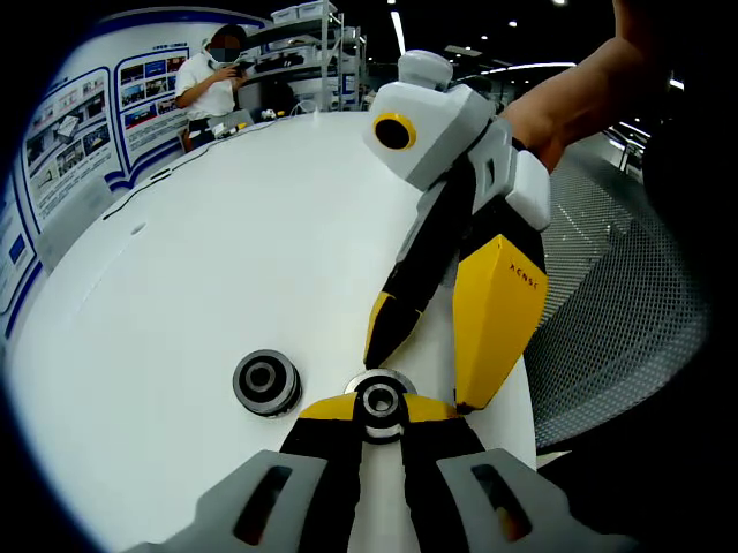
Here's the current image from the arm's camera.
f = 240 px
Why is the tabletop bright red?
The tabletop is not red; it is white.
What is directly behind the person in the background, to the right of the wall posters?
Shelves holding bins
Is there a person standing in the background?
Yes, a person in a white top is standing beyond the table.
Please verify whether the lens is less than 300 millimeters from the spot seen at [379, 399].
yes
